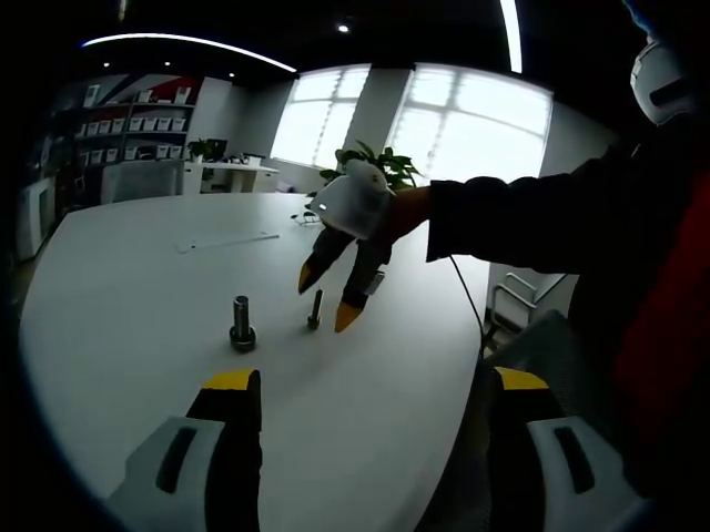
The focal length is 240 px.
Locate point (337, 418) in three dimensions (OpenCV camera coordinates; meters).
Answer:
(-0.031, 0.152, 0.209)

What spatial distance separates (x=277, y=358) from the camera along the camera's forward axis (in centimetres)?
25.7

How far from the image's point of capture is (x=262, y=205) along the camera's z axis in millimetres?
904

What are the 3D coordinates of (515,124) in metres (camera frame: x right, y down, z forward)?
(1.541, -1.538, 1.729)

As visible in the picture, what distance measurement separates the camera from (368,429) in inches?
8.08

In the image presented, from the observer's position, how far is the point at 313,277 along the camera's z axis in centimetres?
31.1

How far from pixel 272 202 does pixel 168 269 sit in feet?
2.53

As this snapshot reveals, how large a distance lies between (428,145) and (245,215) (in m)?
2.27

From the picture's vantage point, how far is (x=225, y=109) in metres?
3.20

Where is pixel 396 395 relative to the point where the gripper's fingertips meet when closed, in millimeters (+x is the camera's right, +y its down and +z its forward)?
(32, 94, 146)

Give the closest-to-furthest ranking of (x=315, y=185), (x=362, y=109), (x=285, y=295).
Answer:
(x=285, y=295) → (x=362, y=109) → (x=315, y=185)

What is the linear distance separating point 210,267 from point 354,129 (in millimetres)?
2950

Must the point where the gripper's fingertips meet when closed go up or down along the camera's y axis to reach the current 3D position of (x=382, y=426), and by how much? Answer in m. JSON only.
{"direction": "down", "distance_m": 0.108}

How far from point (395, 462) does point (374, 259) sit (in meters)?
0.23

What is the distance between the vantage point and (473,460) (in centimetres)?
17.9

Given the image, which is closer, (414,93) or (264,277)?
(264,277)

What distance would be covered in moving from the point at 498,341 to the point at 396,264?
1.31 metres

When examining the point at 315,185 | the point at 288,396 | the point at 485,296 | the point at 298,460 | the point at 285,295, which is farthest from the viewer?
the point at 315,185

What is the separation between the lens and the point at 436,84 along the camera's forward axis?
2.04 metres

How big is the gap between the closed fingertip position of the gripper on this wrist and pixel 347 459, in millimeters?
128

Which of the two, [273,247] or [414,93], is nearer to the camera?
[273,247]

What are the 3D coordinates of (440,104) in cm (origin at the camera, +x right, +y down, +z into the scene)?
(83.9, -191.3, 209.1)

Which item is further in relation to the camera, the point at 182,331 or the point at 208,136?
the point at 208,136

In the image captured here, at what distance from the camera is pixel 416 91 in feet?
7.17

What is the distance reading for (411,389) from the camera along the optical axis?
0.28 m

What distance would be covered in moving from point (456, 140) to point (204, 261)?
257.1 cm

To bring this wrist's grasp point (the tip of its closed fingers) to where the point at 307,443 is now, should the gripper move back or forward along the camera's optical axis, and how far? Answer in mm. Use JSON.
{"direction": "forward", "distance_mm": 55}
